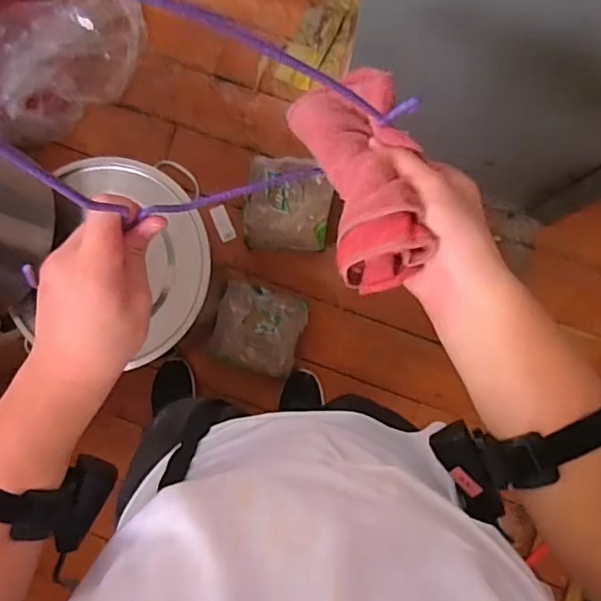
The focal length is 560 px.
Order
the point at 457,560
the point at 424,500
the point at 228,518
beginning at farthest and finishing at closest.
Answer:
the point at 424,500 > the point at 228,518 > the point at 457,560

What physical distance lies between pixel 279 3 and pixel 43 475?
4.885 feet

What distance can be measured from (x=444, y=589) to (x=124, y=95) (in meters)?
1.52

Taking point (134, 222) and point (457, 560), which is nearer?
point (457, 560)

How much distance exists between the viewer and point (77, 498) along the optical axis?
0.40 m

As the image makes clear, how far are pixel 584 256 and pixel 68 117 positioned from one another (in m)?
1.37

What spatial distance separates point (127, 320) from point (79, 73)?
52.10 inches

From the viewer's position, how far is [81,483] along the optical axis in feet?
1.33

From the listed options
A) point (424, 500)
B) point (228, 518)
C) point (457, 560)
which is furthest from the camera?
point (424, 500)

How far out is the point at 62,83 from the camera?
4.681 ft

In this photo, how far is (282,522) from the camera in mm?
329

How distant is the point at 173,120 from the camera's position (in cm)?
157.9

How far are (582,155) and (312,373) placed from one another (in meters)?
0.74

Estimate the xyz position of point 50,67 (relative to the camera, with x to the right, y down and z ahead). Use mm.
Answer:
(-644, -586, 1402)

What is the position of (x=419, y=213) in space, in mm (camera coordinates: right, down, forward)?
(81, -60, 413)

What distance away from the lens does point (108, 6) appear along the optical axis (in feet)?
4.72

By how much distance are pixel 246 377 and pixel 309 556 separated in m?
1.14

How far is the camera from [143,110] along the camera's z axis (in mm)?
1542

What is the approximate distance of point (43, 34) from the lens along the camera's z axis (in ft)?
4.56

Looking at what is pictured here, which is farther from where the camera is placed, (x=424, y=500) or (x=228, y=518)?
(x=424, y=500)

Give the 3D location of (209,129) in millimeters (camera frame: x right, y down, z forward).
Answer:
(-267, -478, 1595)

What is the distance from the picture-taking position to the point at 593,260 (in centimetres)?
148.9
